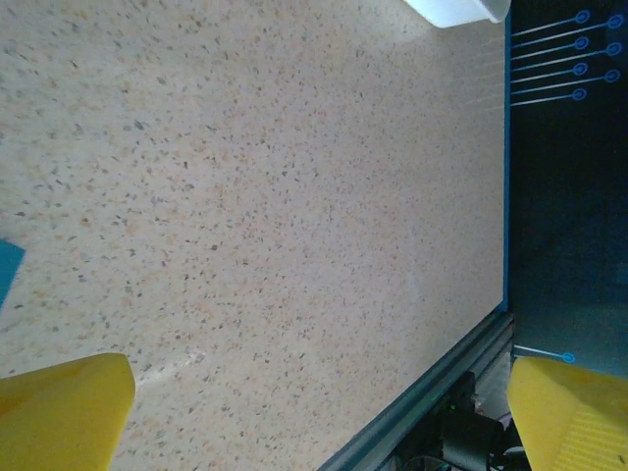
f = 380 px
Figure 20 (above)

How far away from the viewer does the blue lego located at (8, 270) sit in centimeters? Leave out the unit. 13.4
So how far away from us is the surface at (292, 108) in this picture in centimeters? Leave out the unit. 25.6
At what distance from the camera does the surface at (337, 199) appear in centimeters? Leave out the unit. 29.7
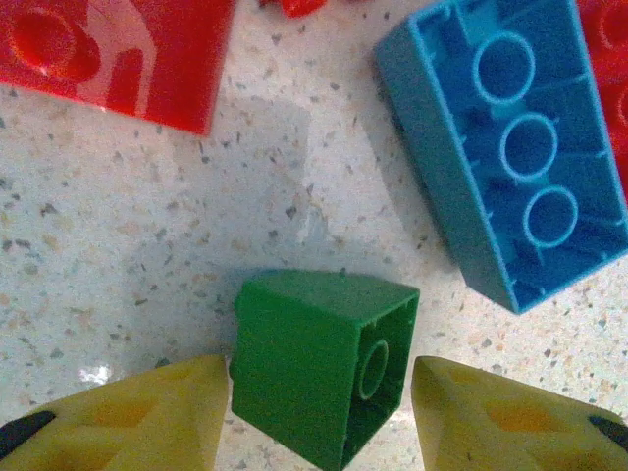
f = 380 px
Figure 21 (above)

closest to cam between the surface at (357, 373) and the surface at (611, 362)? surface at (357, 373)
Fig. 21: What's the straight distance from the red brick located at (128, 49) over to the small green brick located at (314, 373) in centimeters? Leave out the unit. 6.6
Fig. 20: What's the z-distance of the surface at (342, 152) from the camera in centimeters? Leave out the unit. 29.9
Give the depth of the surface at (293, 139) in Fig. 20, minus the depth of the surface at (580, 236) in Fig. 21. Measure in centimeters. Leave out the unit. 17.1
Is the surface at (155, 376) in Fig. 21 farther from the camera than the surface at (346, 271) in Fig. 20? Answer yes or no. No.
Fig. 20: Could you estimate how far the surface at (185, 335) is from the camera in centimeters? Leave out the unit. 20.6
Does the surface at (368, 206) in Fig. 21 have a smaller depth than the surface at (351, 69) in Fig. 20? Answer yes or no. Yes.
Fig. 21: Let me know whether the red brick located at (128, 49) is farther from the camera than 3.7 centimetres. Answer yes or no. Yes.
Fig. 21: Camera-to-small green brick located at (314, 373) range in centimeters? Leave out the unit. 7.3
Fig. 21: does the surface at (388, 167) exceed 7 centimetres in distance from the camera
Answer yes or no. Yes.
